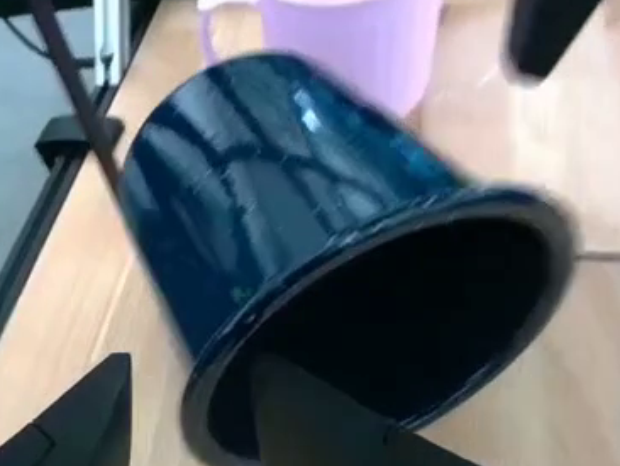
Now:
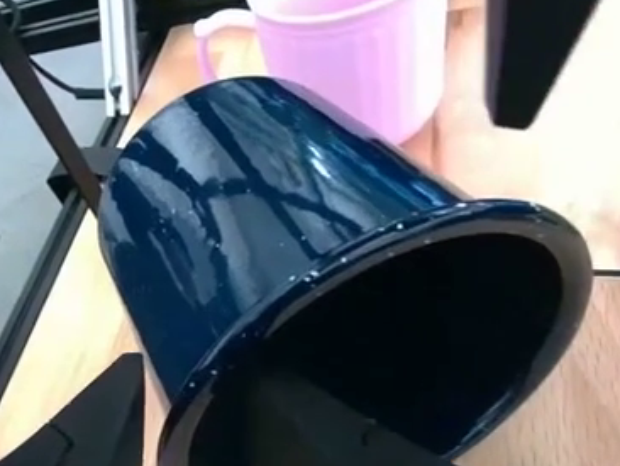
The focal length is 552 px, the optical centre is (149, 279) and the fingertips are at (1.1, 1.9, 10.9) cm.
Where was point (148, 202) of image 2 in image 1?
[172, 171]
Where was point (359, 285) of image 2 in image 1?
[375, 258]
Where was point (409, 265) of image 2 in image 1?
[417, 242]
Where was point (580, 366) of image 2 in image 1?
[553, 339]
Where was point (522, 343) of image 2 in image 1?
[507, 320]
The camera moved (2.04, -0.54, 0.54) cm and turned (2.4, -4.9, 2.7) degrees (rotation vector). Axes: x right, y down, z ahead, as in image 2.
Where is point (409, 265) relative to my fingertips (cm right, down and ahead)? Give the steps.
Match in image 1: (417, 242)
Lens distortion: small
With the camera's turn undone = (417, 242) rotated by (-2.4, 4.9, -2.7) degrees = (476, 250)
Disparity in x = 476 - 409 = 67 px
Pixels from centre = 476 - 149 = 327 px
Depth = (focal length · move right - pixels from centre · move ahead) / disparity = (552 · 2.04 - 327 · 0.54) / 67 = (1126.08 - 176.58) / 67 = 949.5 / 67 = 14.2 cm
Right of the camera = (x - centre x) · depth / focal length = (409 - 149) · 14.2 / 552 = 6.7 cm
Down from the camera = (y - centre y) · depth / focal length = (265 - 279) · 14.2 / 552 = -0.4 cm
Offset = (right, down, depth) - fingertips = (6.7, -0.4, 14.2) - (1.1, 1.9, 10.9) = (5.6, -2.3, 3.3) cm
Between the fingers? no
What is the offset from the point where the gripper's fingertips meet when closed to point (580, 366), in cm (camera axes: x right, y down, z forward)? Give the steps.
Match in image 1: (553, 339)
Lens distortion: small
With the camera's turn undone = (553, 339) rotated by (-2.4, 4.9, -2.7) degrees = (636, 346)
Disparity in x = 636 - 580 = 56 px
Pixels from centre = 636 - 149 = 487 px
Depth = (focal length · move right - pixels from centre · move ahead) / disparity = (552 · 2.04 - 487 · 0.54) / 56 = (1126.08 - 262.98) / 56 = 863.1 / 56 = 15.4 cm
Right of the camera ≈ 12.2 cm
Down from the camera ≈ 2.5 cm
Offset = (right, down, depth) - fingertips = (12.2, 2.5, 15.4) - (1.1, 1.9, 10.9) = (11.1, 0.6, 4.5) cm
Between the fingers? no
